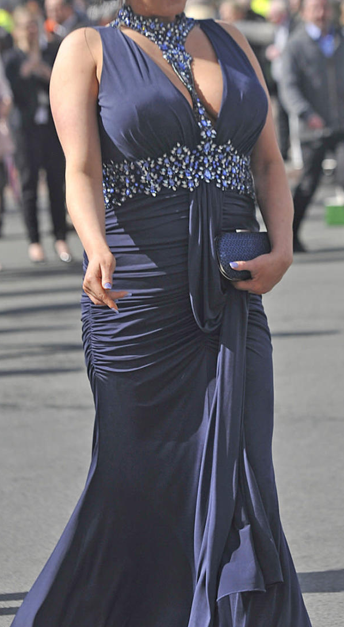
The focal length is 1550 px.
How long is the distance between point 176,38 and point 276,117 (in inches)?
623

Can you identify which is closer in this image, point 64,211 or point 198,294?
point 198,294

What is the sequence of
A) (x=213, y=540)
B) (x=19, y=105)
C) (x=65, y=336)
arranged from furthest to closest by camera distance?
1. (x=19, y=105)
2. (x=65, y=336)
3. (x=213, y=540)

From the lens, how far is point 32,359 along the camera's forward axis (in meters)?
8.74

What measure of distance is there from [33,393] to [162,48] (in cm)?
446

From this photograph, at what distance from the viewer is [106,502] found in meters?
3.56

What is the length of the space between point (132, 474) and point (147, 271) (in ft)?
1.54

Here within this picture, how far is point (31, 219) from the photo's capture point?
40.9 feet

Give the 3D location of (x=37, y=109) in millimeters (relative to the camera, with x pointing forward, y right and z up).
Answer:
(12219, -1062, 1606)

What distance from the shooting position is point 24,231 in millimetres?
15301

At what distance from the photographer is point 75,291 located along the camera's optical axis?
11111mm

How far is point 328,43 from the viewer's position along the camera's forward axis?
1178 centimetres

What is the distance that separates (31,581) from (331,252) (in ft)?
25.7

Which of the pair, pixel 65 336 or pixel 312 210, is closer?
pixel 65 336

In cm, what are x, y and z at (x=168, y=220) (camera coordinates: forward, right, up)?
(352, -1, 21)

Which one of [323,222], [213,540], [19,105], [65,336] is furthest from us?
[323,222]

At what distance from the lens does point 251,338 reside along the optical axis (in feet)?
11.6

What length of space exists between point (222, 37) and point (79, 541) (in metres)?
1.23

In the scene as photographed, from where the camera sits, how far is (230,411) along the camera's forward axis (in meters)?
3.42

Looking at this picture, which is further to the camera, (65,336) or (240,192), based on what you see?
(65,336)

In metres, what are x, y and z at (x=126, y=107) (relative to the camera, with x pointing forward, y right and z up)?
(3.45, -0.10, 0.46)

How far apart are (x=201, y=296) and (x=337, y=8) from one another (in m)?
20.5

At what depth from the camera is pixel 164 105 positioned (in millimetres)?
3458
